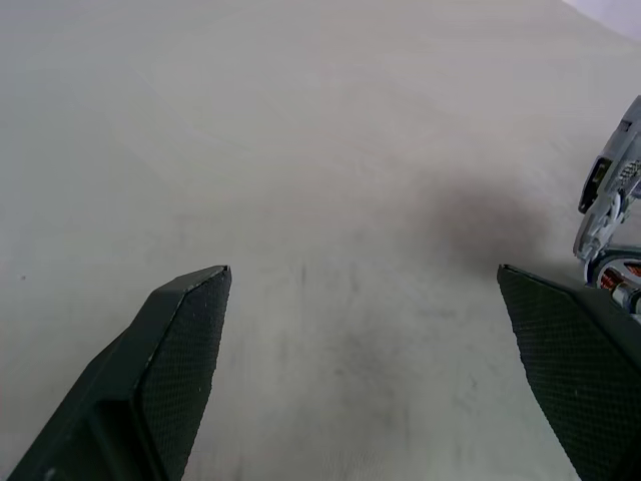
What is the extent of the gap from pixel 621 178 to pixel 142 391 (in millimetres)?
172

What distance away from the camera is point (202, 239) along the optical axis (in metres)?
0.173

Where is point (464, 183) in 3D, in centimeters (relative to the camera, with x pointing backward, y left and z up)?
(-24.0, -8.8, 3.7)

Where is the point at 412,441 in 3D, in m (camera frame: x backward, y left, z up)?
(-0.133, -0.031, -0.068)

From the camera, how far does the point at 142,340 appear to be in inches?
2.53

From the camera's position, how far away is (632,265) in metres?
0.162

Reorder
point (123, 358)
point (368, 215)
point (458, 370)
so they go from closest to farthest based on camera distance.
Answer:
point (123, 358) < point (458, 370) < point (368, 215)

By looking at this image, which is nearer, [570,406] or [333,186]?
[570,406]

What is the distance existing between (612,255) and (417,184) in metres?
0.102

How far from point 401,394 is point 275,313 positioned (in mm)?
56

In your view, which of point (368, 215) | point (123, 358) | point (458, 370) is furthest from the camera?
point (368, 215)

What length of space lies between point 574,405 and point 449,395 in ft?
0.262

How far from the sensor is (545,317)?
0.267 ft

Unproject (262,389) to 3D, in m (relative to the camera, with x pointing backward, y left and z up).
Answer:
(-0.135, 0.020, -0.050)

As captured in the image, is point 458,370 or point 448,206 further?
point 448,206

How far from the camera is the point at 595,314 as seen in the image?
0.068m

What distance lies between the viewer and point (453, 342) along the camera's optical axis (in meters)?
0.162

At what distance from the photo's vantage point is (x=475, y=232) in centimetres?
21.2

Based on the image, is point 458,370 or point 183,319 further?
point 458,370

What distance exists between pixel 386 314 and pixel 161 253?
0.321 ft

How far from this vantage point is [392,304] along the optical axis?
17.0 centimetres

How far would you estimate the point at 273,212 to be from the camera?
0.193 m

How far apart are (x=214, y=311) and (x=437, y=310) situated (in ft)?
0.367
